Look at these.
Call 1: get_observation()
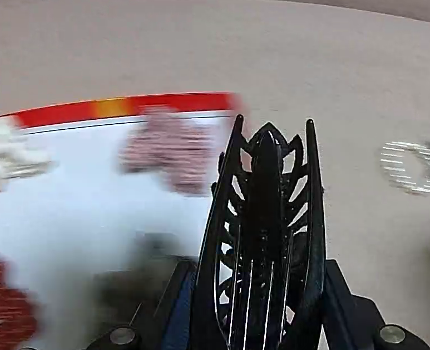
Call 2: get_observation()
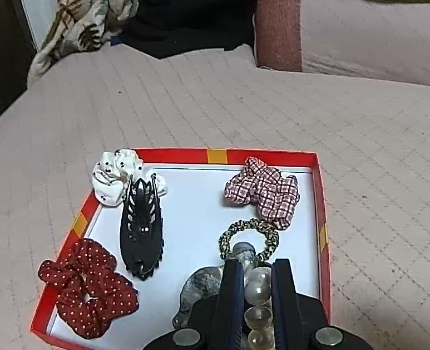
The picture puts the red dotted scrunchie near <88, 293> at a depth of 297 mm.
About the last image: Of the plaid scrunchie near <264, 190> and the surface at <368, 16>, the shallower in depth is the plaid scrunchie near <264, 190>.
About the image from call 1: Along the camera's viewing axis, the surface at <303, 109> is 358 mm out.
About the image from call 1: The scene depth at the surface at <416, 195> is 295 mm.
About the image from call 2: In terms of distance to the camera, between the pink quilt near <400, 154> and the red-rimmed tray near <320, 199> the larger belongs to the pink quilt.
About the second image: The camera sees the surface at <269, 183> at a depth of 362 mm.
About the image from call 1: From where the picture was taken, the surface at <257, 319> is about 103 mm away.
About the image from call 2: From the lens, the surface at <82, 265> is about 307 mm away.
